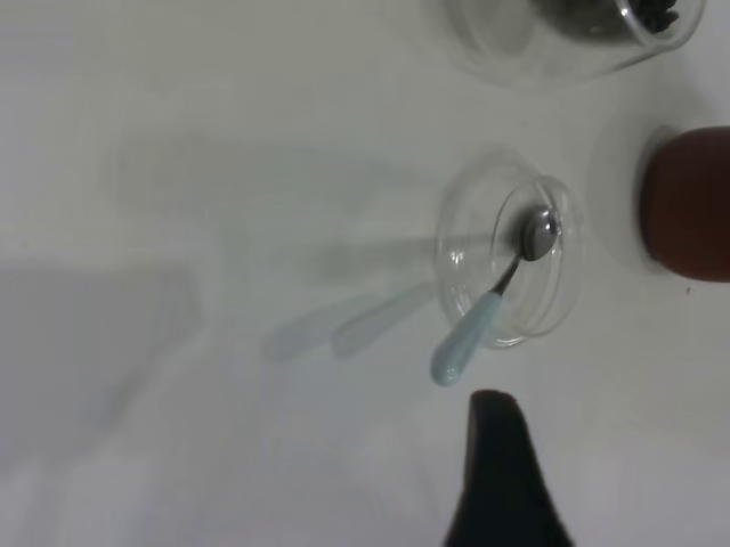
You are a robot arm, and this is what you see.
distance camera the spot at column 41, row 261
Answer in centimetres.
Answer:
19 cm.
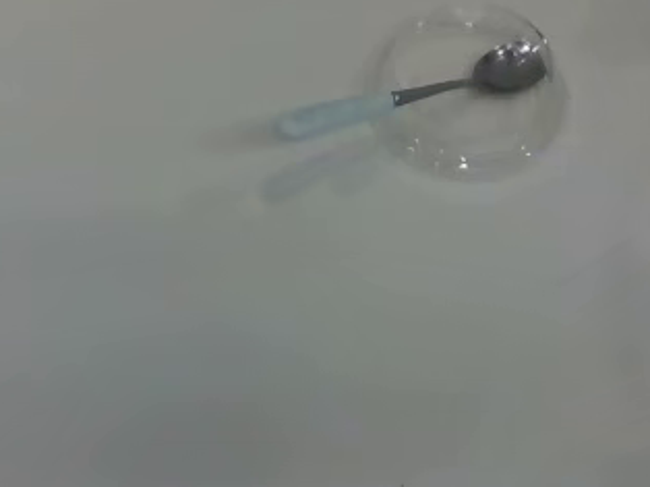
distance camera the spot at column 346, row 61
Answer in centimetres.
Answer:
58 cm.
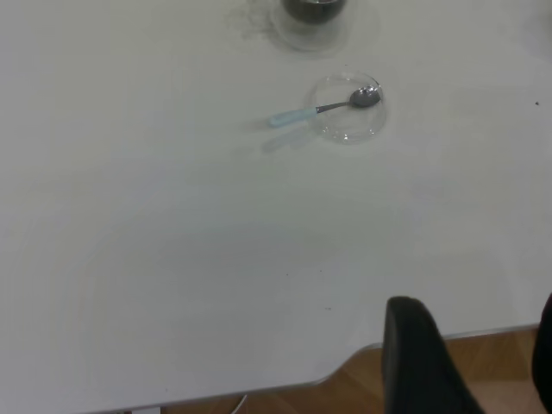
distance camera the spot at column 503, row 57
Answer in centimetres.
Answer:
61 cm.
